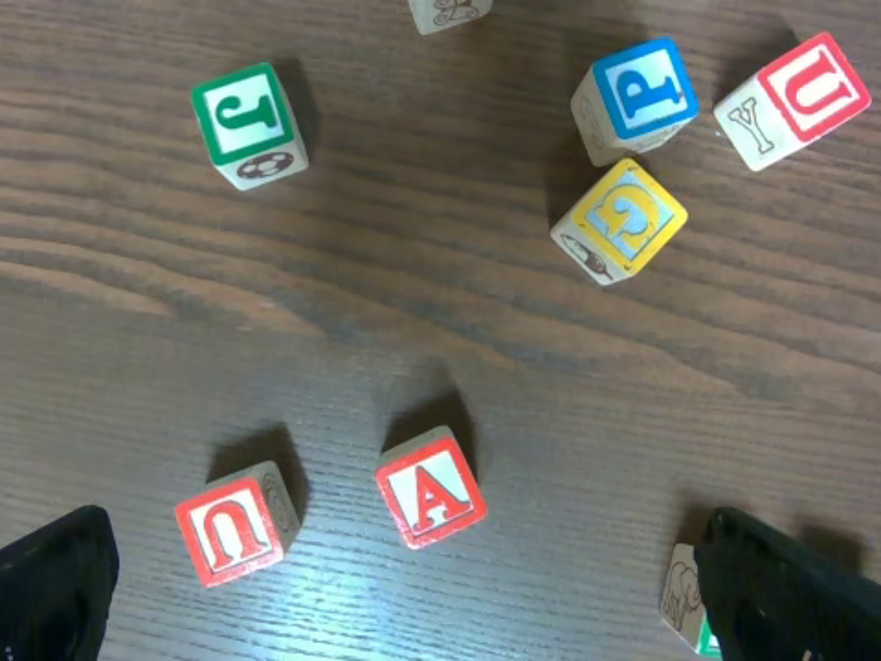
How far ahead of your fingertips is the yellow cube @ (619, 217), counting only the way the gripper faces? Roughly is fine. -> Approx. 0.13 m.
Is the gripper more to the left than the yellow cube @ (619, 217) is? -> Yes
